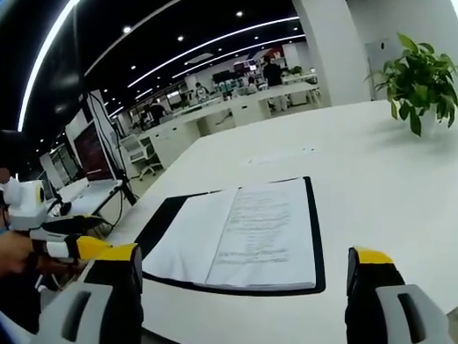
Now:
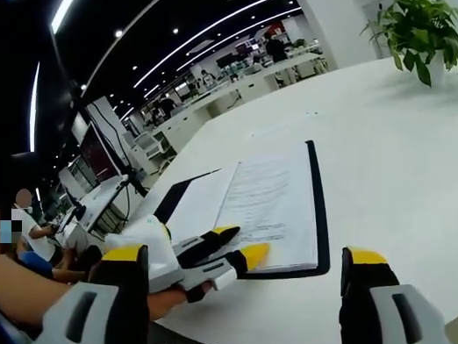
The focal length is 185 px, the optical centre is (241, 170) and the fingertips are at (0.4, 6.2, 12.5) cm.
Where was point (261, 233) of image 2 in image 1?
[265, 256]
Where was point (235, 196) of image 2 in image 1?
[237, 219]
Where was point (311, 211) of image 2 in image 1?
[308, 239]
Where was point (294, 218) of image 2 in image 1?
[294, 245]
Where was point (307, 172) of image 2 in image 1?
[305, 206]
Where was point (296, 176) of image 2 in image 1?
[295, 209]
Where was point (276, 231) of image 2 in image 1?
[280, 255]
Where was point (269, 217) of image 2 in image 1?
[273, 243]
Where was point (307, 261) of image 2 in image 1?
[306, 280]
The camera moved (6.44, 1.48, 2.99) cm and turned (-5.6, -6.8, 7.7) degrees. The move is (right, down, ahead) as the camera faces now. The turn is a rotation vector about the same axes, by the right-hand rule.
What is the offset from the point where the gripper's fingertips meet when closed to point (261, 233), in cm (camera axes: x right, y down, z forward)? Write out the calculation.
Match in image 1: (265, 256)
Lens distortion: too large to triangulate
Depth by eye ~ 27.0 cm
Right of the camera ~ 2.9 cm
Down from the camera ~ 9.7 cm
Offset = (right, down, depth) - fingertips = (2.9, 9.7, 27.0) - (0.4, 6.2, 12.5) = (2.5, 3.5, 14.5) cm
Between the fingers? no
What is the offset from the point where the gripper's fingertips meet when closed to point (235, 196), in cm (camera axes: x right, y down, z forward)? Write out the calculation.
Match in image 1: (237, 219)
Lens distortion: small
With the camera's turn undone = (237, 219) rotated by (5.6, 6.8, -7.7) degrees = (264, 199)
Parallax in x = 264 - 235 = 29 px
Pixels from centre = 264 - 241 = 23 px
Depth = (focal length * move right - pixels from centre * move ahead) / parallax = (185 * 6.44 - 23 * 2.99) / 29 = (1191.4 - 68.77) / 29 = 1122.63 / 29 = 38.7 cm
Right of the camera = (x - centre x) * depth / focal length = (235 - 241) * 38.7 / 185 = -1.3 cm
Down from the camera = (y - centre y) * depth / focal length = (196 - 170) * 38.7 / 185 = 5.4 cm
Offset = (right, down, depth) - fingertips = (-1.3, 5.4, 38.7) - (0.4, 6.2, 12.5) = (-1.7, -0.8, 26.2) cm
Between the fingers? no
